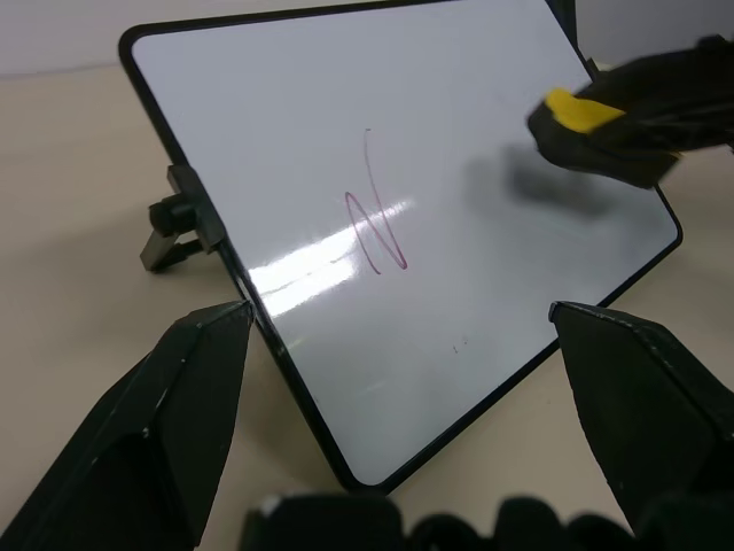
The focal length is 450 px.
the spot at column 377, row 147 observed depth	0.207 m
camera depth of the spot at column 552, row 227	0.243 m
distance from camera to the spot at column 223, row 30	0.189 m
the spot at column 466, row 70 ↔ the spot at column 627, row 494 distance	0.229 m
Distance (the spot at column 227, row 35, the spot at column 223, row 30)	0.003 m
